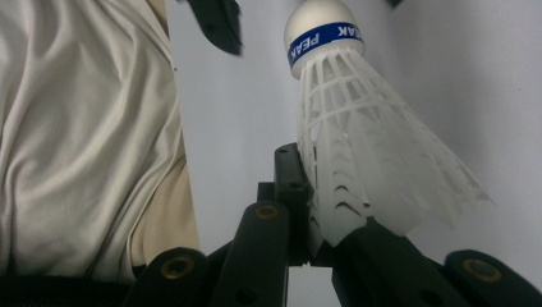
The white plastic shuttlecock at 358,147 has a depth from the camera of 7.9 centimeters.
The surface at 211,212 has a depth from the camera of 19.7 centimeters.
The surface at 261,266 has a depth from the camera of 5.7 centimeters.
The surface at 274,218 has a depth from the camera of 7.2 centimeters.
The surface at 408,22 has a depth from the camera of 17.3 centimeters.
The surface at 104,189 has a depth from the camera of 23.5 centimeters.
